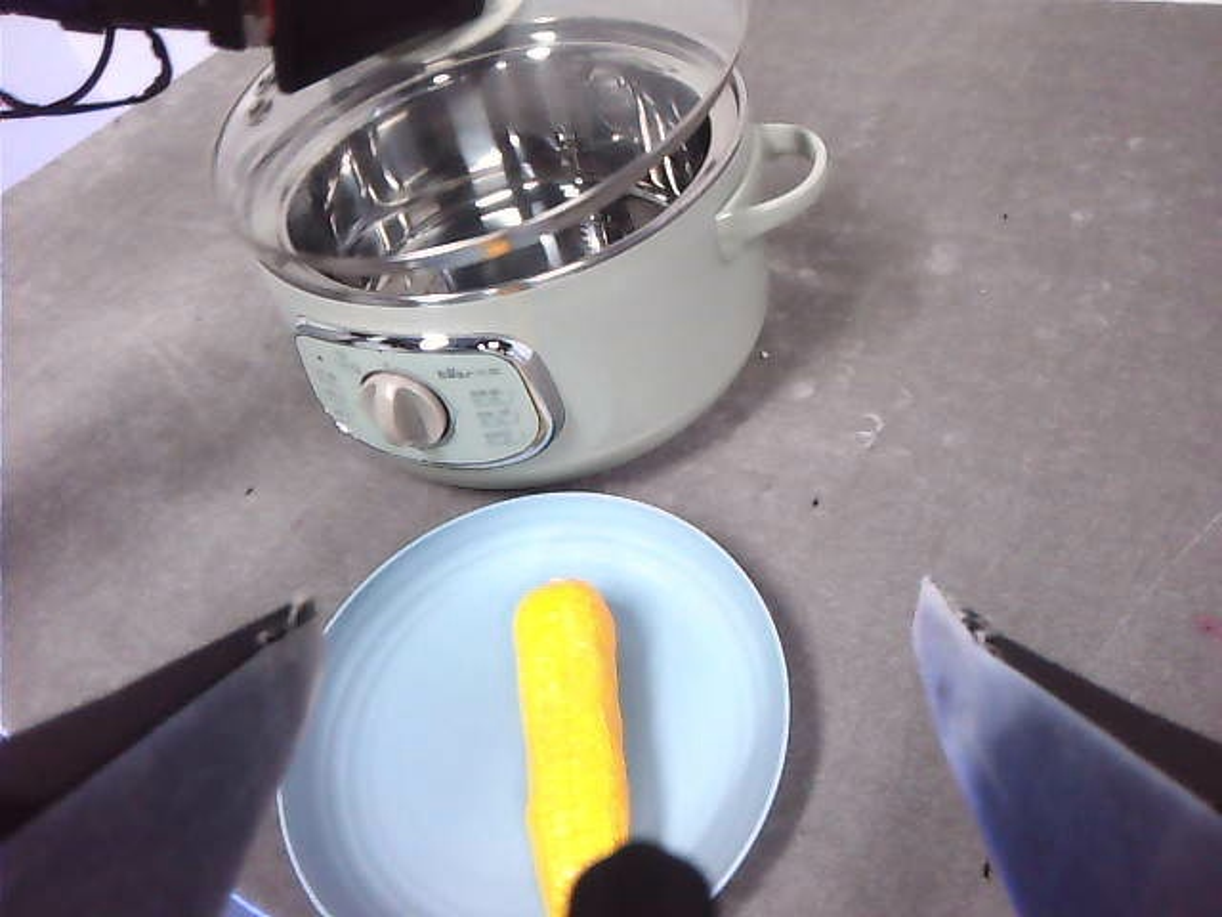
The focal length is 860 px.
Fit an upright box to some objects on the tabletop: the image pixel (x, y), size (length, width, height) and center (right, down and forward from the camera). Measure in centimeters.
1. white electric pot: [592, 367]; [24.0, 7.5, 12.7]; [-0.7, -5.0, 40.0] cm

